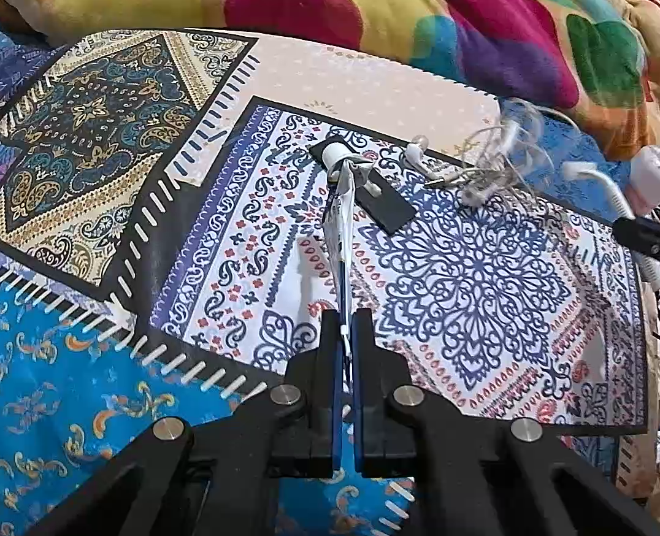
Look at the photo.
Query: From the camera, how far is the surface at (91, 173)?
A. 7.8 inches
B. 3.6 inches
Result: A.
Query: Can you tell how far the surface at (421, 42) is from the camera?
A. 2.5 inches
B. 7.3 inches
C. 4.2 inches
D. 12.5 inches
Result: D.
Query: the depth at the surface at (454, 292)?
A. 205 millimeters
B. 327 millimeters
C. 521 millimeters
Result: A.
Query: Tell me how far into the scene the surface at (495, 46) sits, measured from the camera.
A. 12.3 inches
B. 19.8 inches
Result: A.
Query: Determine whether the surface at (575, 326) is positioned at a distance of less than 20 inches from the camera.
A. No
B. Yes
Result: B.
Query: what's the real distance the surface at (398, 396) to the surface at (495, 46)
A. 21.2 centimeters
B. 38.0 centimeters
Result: B.
